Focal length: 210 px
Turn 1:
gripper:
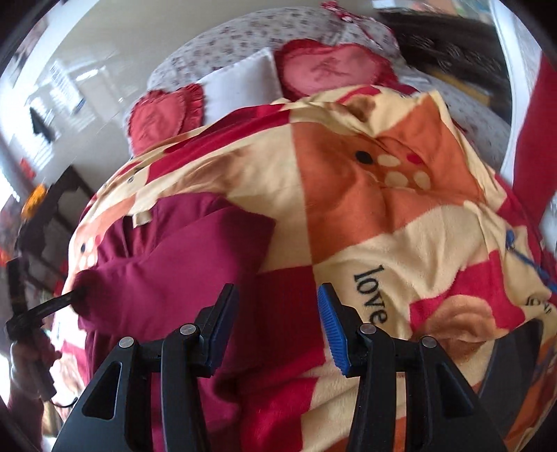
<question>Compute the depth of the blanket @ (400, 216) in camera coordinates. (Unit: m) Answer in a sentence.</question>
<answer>The camera sees the blanket @ (400, 216) at a depth of 0.194 metres.</answer>
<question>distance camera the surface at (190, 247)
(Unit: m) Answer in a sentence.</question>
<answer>The camera depth at the surface at (190, 247) is 0.211 metres.</answer>
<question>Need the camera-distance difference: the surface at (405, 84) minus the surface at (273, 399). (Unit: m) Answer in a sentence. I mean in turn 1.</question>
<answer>The surface at (405, 84) sits deeper in the scene than the surface at (273, 399), by 0.328 metres.</answer>
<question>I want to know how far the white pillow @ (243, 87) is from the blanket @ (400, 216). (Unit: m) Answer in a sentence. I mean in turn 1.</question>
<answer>The real-world distance between the white pillow @ (243, 87) and the blanket @ (400, 216) is approximately 0.663 metres.</answer>
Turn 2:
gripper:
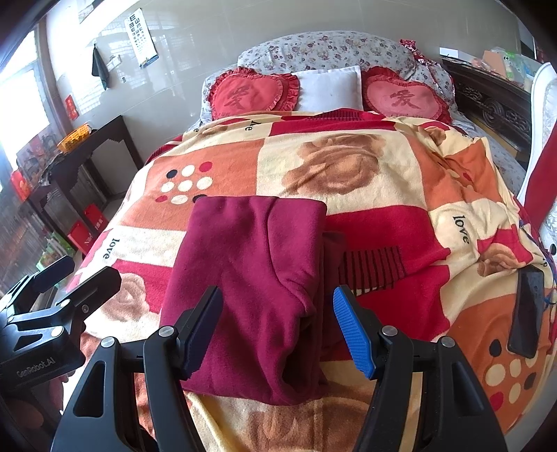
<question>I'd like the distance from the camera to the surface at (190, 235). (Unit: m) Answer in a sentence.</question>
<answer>The distance from the camera to the surface at (190, 235) is 0.253 metres.</answer>
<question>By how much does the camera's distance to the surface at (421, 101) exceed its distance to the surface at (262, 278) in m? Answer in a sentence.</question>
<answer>The distance from the camera to the surface at (421, 101) minus the distance to the surface at (262, 278) comes out to 0.403 metres.</answer>
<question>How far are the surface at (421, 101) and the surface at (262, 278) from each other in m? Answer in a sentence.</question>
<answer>The distance from the surface at (421, 101) to the surface at (262, 278) is 0.929 metres.</answer>
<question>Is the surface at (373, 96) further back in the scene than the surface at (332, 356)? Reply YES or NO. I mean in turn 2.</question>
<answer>YES</answer>
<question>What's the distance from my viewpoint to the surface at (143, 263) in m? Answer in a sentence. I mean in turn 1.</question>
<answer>The camera depth at the surface at (143, 263) is 0.239 metres.</answer>
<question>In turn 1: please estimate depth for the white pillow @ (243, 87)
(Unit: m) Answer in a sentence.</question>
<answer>Looking through the camera, the white pillow @ (243, 87) is about 0.588 metres away.</answer>
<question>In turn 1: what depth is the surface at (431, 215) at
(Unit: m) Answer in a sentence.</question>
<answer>The depth of the surface at (431, 215) is 0.176 metres.</answer>
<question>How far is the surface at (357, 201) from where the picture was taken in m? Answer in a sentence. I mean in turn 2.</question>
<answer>The surface at (357, 201) sits 0.307 metres from the camera.</answer>
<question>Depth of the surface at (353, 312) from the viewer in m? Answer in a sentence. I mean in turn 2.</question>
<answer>Along the camera's viewing axis, the surface at (353, 312) is 0.087 metres out.</answer>
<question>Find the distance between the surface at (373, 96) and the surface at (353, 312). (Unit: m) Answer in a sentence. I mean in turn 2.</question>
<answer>The straight-line distance between the surface at (373, 96) and the surface at (353, 312) is 0.952 metres.</answer>
